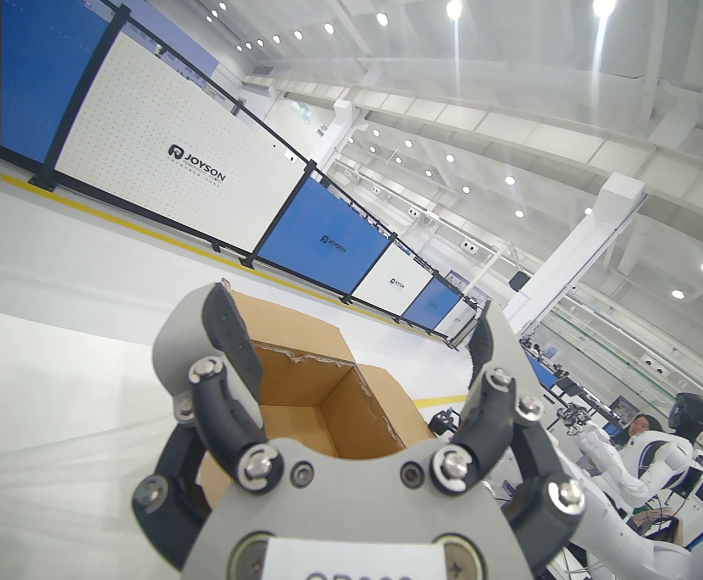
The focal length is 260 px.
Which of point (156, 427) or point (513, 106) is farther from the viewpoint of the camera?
point (513, 106)

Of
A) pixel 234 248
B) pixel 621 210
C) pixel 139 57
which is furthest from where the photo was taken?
pixel 621 210

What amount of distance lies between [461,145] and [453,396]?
29.127 ft

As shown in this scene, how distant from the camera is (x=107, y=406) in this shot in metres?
0.37

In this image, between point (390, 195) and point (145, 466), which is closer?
point (145, 466)

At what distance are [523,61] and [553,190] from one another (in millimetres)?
3671

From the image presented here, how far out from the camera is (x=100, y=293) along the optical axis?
3.921ft

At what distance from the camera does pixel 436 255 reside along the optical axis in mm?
9911

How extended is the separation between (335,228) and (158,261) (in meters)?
1.69

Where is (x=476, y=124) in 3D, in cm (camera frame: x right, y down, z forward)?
(376.3, -529.4, 814.9)

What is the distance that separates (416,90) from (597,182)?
21.854 feet

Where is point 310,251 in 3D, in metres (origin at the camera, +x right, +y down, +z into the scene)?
(-0.529, -0.431, 2.887)

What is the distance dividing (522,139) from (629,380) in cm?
830.1

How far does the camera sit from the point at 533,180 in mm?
7747

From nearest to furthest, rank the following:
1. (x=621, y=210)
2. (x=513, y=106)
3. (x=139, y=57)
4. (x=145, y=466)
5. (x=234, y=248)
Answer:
(x=145, y=466)
(x=139, y=57)
(x=234, y=248)
(x=621, y=210)
(x=513, y=106)

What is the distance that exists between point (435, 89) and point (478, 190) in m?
3.82

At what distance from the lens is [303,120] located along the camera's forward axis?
1103.4cm

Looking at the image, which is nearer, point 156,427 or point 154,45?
point 156,427

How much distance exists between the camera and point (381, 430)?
528 millimetres

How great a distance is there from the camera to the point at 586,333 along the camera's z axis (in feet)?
27.84

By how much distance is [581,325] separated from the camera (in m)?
8.57

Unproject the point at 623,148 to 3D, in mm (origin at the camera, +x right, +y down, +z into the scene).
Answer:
(6440, -3467, 5770)

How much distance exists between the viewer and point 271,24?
9.37m
